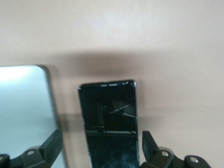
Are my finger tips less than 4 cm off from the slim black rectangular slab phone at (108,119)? yep
